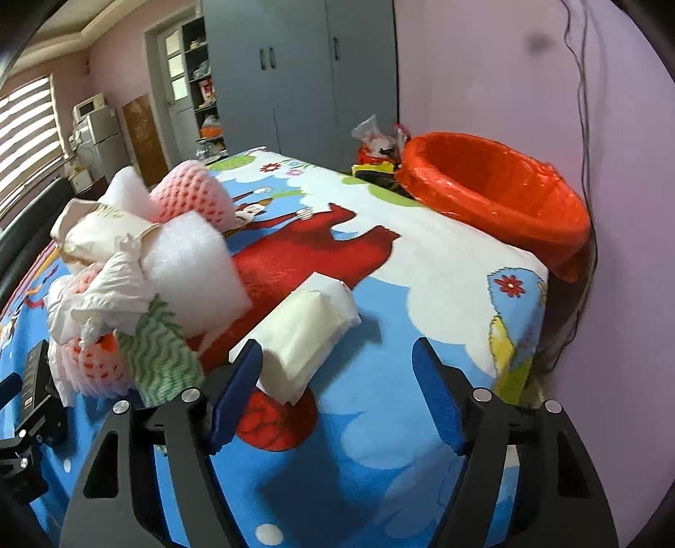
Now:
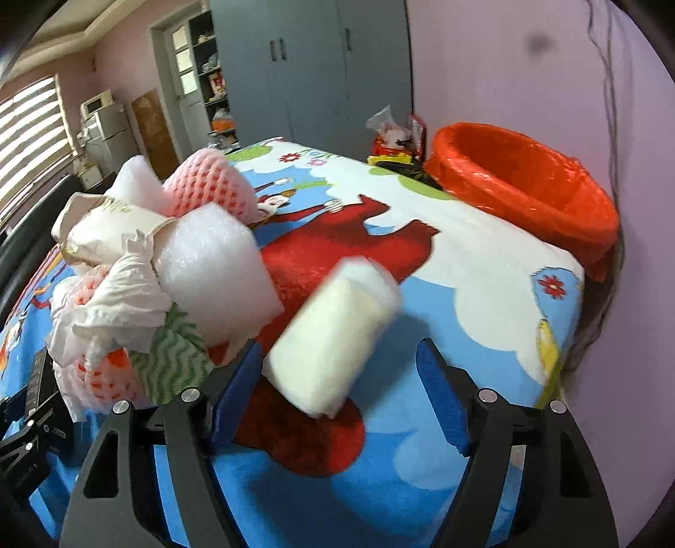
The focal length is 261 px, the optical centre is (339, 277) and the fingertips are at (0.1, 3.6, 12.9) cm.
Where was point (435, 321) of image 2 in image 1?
[387, 316]
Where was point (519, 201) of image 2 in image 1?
[481, 206]
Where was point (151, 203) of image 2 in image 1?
[139, 210]
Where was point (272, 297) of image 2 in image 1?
[243, 296]
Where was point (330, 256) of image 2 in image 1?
[298, 259]
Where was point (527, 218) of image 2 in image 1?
[492, 222]
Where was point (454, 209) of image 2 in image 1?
[421, 215]
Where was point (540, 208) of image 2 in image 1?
[502, 212]
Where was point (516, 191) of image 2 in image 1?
[479, 196]
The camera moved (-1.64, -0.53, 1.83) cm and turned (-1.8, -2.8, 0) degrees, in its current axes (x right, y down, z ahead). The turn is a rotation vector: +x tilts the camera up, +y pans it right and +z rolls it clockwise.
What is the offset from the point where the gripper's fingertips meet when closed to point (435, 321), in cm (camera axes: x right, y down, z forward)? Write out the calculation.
Match in image 1: (387, 316)
Lens distortion: too large to triangulate
Depth by eye ~ 13.8 cm
Right of the camera ~ 5.3 cm
Down from the camera ~ 2.4 cm
From the fingertips = (right, down, depth) - fingertips = (5.3, 2.4, 13.8) - (0.1, 3.6, 12.9) = (5.2, -1.2, 0.9) cm
Is that point where the fingertips would close? no
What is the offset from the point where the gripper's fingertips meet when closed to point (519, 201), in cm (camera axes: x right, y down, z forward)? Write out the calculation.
Match in image 1: (481, 206)
Lens distortion: too large to triangulate
Depth by eye ~ 17.5 cm
Right of the camera ~ 15.3 cm
Down from the camera ~ -6.5 cm
From the fingertips = (right, down, depth) - fingertips = (15.3, -6.5, 17.5) - (0.1, 3.6, 12.9) = (15.2, -10.1, 4.6) cm
Is that point where the fingertips would close? no
